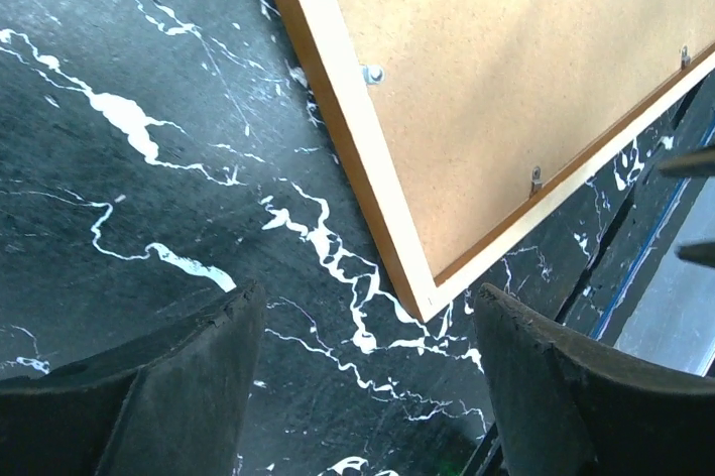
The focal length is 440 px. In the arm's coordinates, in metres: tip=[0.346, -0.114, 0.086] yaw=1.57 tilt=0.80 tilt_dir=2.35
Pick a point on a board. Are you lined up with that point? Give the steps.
Board: at (532, 77)
Spot straight below the gripper: (283, 236)
Offset right in the picture ~ 0.156 m
Offset up in the picture ~ 0.070 m
Picture right, in the arm's axes = (cos(yaw), sin(yaw)) = (cos(1.57), sin(1.57)) = (0.001, 1.000)
Picture up, in the arm's axes = (-sin(yaw), cos(yaw)) = (-1.000, 0.001)
Move = offset right * picture right + offset up * picture up = 0.156 * (0.001, 1.000) + 0.070 * (-1.000, 0.001) = (-0.070, 0.156) m
New position = tip + move = (0.346, -0.114) + (-0.070, 0.156) = (0.276, 0.042) m
Length of the move = sqrt((-0.070)**2 + 0.156**2) = 0.171 m
Lined up (within 0.02 m)? 0.171 >= 0.02, so no
